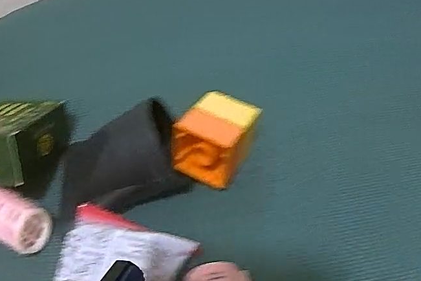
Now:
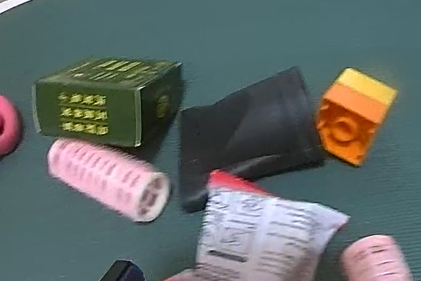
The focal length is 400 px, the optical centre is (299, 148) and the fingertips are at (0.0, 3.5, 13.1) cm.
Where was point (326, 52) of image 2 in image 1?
[212, 71]
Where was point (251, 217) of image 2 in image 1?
[99, 248]
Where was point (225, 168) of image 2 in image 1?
[92, 200]
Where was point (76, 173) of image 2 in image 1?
out of view
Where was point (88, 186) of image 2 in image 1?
out of view
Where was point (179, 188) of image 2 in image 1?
[61, 221]
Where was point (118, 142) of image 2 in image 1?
[4, 182]
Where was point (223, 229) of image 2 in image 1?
[77, 261]
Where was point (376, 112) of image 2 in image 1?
[229, 135]
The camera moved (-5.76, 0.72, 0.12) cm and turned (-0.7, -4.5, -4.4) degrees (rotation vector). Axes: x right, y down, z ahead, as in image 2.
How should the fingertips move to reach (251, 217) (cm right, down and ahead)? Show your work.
Same point in image 1: (99, 248)
Lens distortion: too large to triangulate
Depth by eye ≈ 16.4 cm
Right of the camera = (x − centre x) × depth ÷ focal length = (251 − 299) × 16.4 ÷ 400 = -2.0 cm
Down from the camera = (y − centre y) × depth ÷ focal length = (217 − 148) × 16.4 ÷ 400 = 2.8 cm
Offset = (right, down, depth) − fingertips = (-2.0, 2.8, 16.4) − (0.0, 3.5, 13.1) = (-2.0, -0.7, 3.3) cm
Would closing now pinch that exact spot? no
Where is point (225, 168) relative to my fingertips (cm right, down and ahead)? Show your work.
Same point in image 1: (92, 200)
Lens distortion: too large to triangulate
Depth by eye ≈ 19.2 cm
Right of the camera = (x − centre x) × depth ÷ focal length = (225 − 299) × 19.2 ÷ 400 = -3.6 cm
Down from the camera = (y − centre y) × depth ÷ focal length = (168 − 148) × 19.2 ÷ 400 = 1.0 cm
Offset = (right, down, depth) − fingertips = (-3.6, 1.0, 19.2) − (0.0, 3.5, 13.1) = (-3.6, -2.5, 6.1) cm
Would closing now pinch that exact spot? no
